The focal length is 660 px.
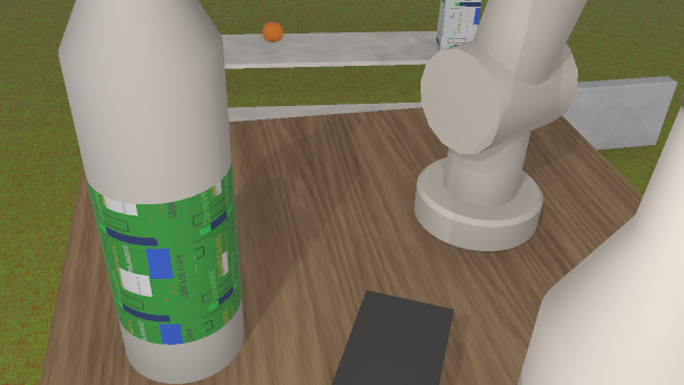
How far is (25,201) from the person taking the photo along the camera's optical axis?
167.4 centimetres

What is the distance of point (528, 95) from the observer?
51.4 centimetres

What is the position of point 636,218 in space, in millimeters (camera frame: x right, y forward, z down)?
(102, 230, 9)

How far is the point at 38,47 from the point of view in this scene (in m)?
2.48

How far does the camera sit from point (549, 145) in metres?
0.75

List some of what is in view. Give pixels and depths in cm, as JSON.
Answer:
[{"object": "bottle", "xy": [661, 291], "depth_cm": 22.1}]

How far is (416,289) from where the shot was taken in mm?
545

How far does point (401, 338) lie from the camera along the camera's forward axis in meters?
0.41

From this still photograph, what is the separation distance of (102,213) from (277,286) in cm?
19.1

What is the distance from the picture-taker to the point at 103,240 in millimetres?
405

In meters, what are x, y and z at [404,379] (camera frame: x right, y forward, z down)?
(0.037, 0.388, 0.110)

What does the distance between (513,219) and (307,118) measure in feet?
0.99

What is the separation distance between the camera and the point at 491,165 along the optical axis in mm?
561

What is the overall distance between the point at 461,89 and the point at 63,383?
1.201ft
